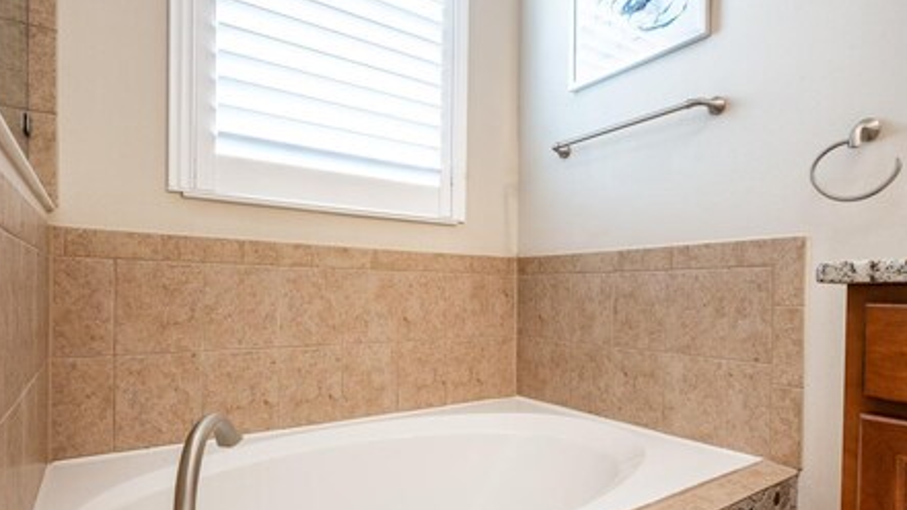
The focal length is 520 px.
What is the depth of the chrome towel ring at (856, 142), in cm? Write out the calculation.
Edge pixels: (809, 183), (883, 126)
True size ≈ 20.1 cm
Apparent size = √((883 − 809)² + (183 − 126)²) = 93 px
Distance from the camera = focal length × true size / apparent size = 520 × 20.1 / 93 = 112.4 cm
